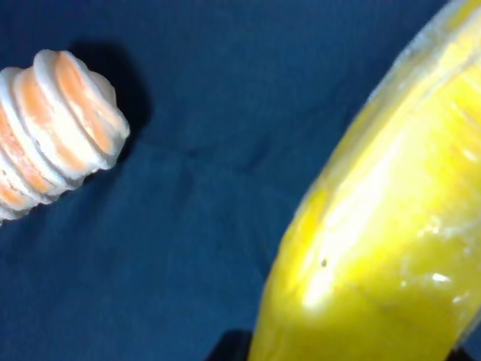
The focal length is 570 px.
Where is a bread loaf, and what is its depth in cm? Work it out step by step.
Pixel: (52, 128)
Endpoints: (65, 51), (65, 192)
Size in the image = 192 - 51 = 141 px
True size ~ 6.2 cm
Distance from the camera = focal length * true size / size in the image = 570 * 6.2 / 141 = 25.1 cm
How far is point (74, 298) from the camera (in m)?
0.313
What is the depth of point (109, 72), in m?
0.303
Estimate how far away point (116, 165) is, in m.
0.305
